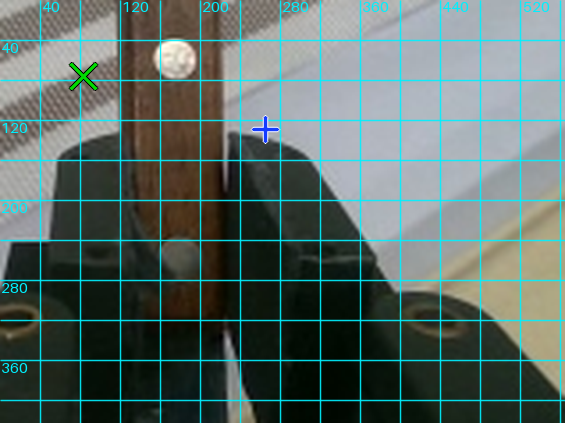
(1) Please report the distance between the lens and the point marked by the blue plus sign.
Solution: 20.4cm.
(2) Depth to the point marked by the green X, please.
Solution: 18.9cm.
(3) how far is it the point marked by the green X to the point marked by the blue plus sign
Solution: 4.9cm.
